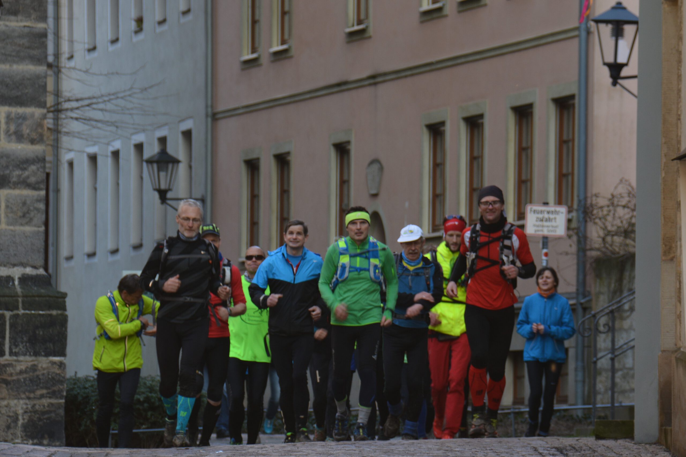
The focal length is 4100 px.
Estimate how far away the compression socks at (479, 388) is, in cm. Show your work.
Opposite edges: (472, 365), (476, 406)
True span ≈ 28.4 cm
Apparent span = √((476 - 472)² + (406 - 365)²) = 41 px
Depth = focal length · true span / apparent span = 4100 · 28.4 / 41 = 2840.0 cm
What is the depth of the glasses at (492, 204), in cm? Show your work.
Opposite edges: (479, 205), (503, 203)
True span ≈ 16.4 cm
Apparent span = √((503 - 479)² + (205 - 203)²) = 24 px
Depth = focal length · true span / apparent span = 4100 · 16.4 / 24 = 2801.7 cm
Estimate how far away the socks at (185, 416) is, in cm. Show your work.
Opposite edges: (186, 397), (183, 433)
True span ≈ 25.5 cm
Apparent span = √((186 - 183)² + (433 - 397)²) = 36 px
Depth = focal length · true span / apparent span = 4100 · 25.5 / 36 = 2904.2 cm
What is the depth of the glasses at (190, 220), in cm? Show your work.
Opposite edges: (179, 218), (201, 220)
True span ≈ 15.4 cm
Apparent span = √((201 - 179)² + (220 - 218)²) = 22 px
Depth = focal length · true span / apparent span = 4100 · 15.4 / 22 = 2870.0 cm
